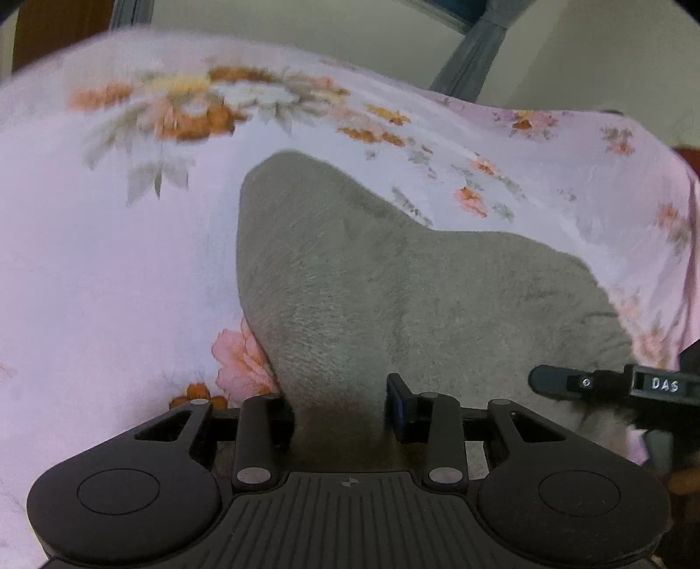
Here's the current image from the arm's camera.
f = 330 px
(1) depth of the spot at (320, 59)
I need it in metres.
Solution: Looking through the camera, the spot at (320, 59) is about 0.757 m away.
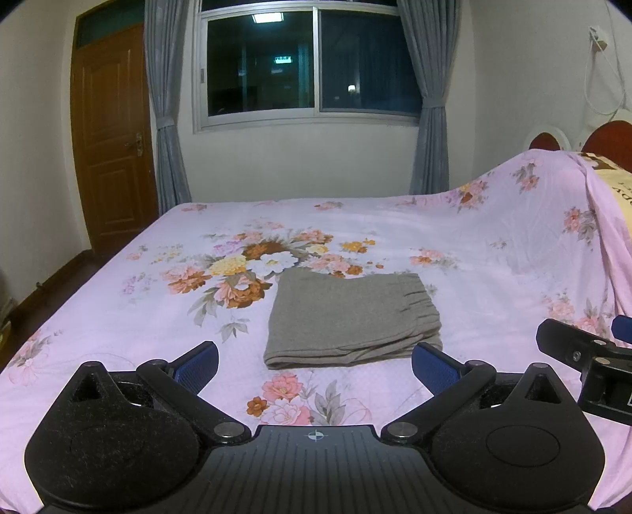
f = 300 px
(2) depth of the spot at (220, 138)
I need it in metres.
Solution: Looking through the camera, the spot at (220, 138) is about 1.889 m away.
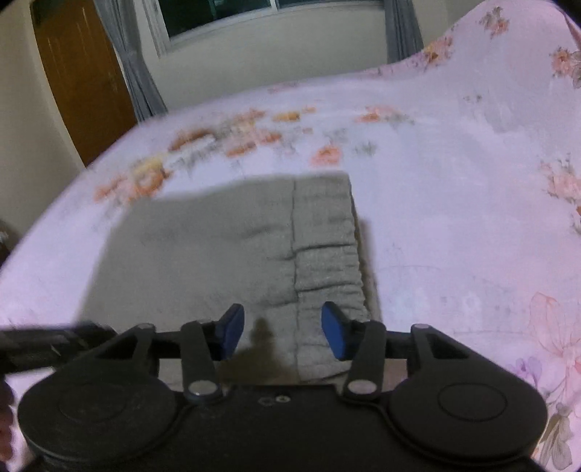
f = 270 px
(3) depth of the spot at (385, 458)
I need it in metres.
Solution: Looking through the camera, the spot at (385, 458) is about 0.035 m away.
